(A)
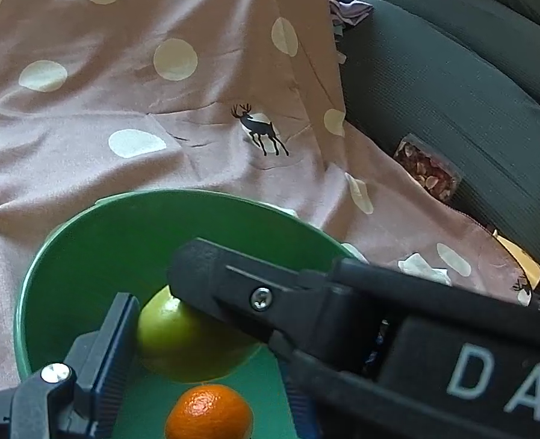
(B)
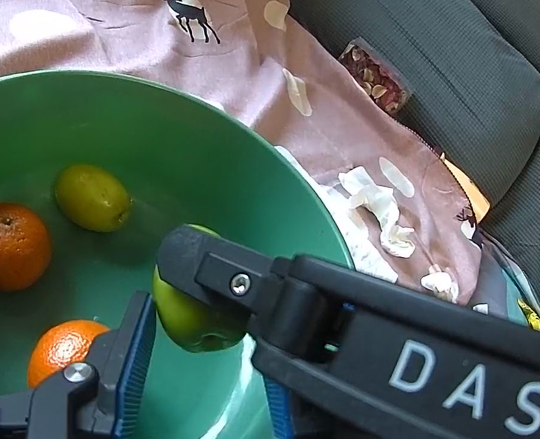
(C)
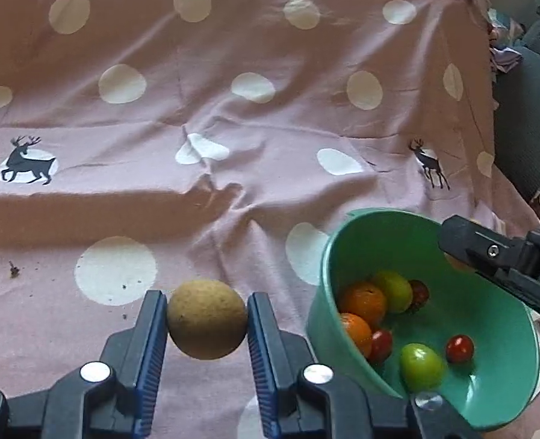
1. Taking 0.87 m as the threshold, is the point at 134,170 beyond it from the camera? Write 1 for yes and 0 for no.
0
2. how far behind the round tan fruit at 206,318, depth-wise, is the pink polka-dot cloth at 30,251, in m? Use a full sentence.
The depth of the pink polka-dot cloth at 30,251 exceeds that of the round tan fruit at 206,318 by 0.15 m.
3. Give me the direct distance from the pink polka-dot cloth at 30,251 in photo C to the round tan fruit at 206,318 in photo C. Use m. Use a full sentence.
The distance from the pink polka-dot cloth at 30,251 in photo C to the round tan fruit at 206,318 in photo C is 0.24 m.
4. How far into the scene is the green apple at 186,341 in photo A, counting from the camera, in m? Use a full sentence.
The z-distance from the camera to the green apple at 186,341 in photo A is 0.10 m.
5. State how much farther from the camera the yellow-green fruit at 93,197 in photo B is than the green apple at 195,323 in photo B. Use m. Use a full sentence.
The depth offset of the yellow-green fruit at 93,197 in photo B relative to the green apple at 195,323 in photo B is 0.07 m.
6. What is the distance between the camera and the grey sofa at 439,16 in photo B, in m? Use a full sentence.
As far as I can tell, the grey sofa at 439,16 in photo B is 0.55 m from the camera.
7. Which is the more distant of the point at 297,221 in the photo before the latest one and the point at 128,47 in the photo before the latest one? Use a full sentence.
Looking at the point at 297,221 in the photo before the latest one and the point at 128,47 in the photo before the latest one, the one further back is the point at 128,47 in the photo before the latest one.
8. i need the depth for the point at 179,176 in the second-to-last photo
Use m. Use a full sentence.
As far as I can tell, the point at 179,176 in the second-to-last photo is 0.21 m from the camera.
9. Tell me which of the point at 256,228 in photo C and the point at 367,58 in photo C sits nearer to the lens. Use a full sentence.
Between the point at 256,228 in photo C and the point at 367,58 in photo C, the one that comes first in depth is the point at 256,228 in photo C.
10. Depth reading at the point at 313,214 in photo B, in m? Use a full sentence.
The camera is separated from the point at 313,214 in photo B by 0.18 m.
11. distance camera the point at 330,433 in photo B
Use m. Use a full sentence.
Seen from the camera, the point at 330,433 in photo B lies at a depth of 0.07 m.
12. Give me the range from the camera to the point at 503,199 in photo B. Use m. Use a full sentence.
In camera coordinates, the point at 503,199 in photo B has a depth of 0.61 m.
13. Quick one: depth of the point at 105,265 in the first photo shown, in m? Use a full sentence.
The depth of the point at 105,265 in the first photo shown is 0.21 m.
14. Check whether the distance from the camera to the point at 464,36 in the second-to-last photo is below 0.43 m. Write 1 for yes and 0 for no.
0
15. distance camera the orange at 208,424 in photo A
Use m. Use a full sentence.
From where the picture was taken, the orange at 208,424 in photo A is about 0.15 m away.
